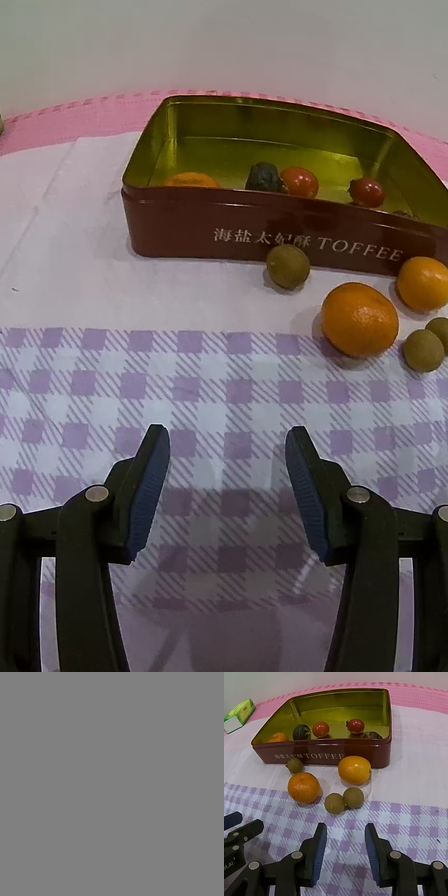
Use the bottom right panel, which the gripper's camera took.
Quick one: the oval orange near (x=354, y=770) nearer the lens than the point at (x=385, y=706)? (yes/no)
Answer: yes
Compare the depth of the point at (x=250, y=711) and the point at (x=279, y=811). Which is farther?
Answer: the point at (x=250, y=711)
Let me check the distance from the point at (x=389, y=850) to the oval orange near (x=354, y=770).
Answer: 0.108 metres
